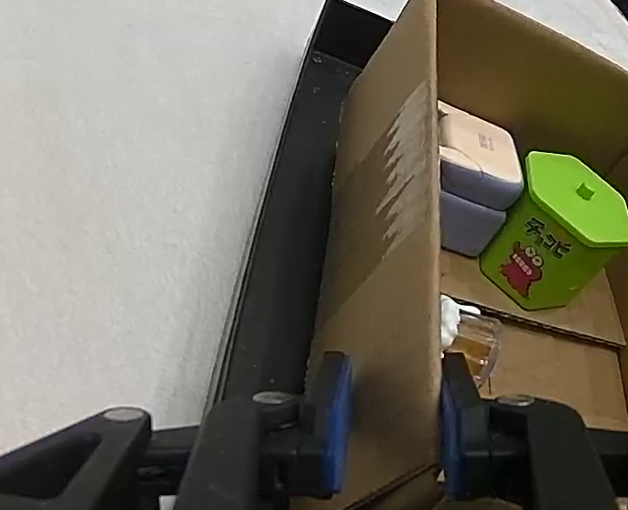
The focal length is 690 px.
- how much further is the cardboard box near (388, 237) than the spot at (383, 406) from the cam
Round it. Tell me briefly.
- Roughly 3 cm farther from the camera.
- I need to know: is the spot at (45, 280) nearer the camera than the spot at (304, 68) is?
- yep
- What depth would a depth sensor at the camera report for the spot at (611, 287)? Round it. Answer in a sentence.
- The depth is 31 cm.
- So how far away from us is the spot at (388, 318) in this picture? Round it. Answer in a sentence.
- That's 16 cm.
- Please determine whether the spot at (555, 75) is closer to the camera than the spot at (77, 284).
- nope
